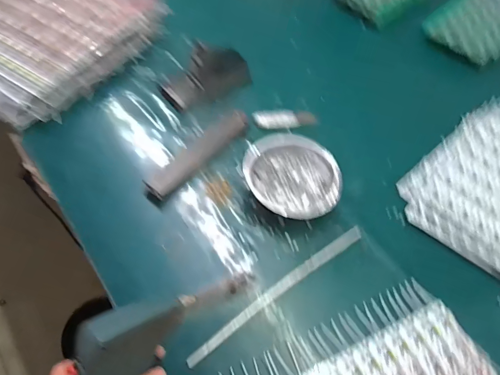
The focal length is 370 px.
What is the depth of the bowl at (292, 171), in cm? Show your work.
Endpoints: (242, 175), (341, 175)
Real span ≈ 14.0 cm
Apparent span = 341 - 242 = 99 px
Depth = focal length · real span / apparent span = 370 · 14.0 / 99 = 52.3 cm
